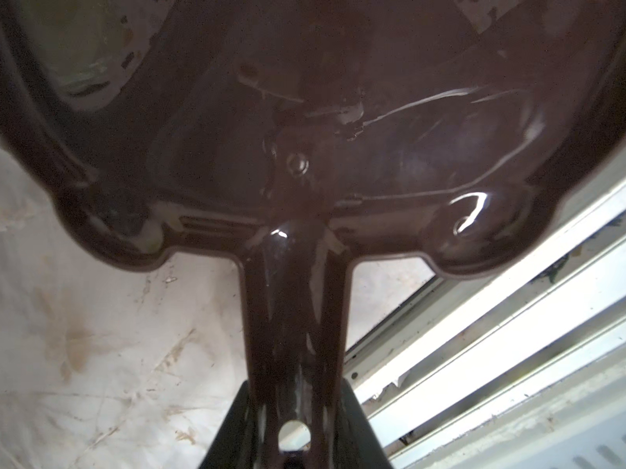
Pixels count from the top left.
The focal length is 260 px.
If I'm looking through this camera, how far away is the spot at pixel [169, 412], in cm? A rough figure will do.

Around 14 cm.

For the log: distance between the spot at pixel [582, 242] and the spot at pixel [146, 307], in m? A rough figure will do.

Around 0.18 m.

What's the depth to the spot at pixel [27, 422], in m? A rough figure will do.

Around 0.15 m.

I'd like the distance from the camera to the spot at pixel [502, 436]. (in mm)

Around 130 mm.

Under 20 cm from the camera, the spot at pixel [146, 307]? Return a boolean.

True

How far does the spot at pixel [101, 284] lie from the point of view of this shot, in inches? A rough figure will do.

Around 4 in.

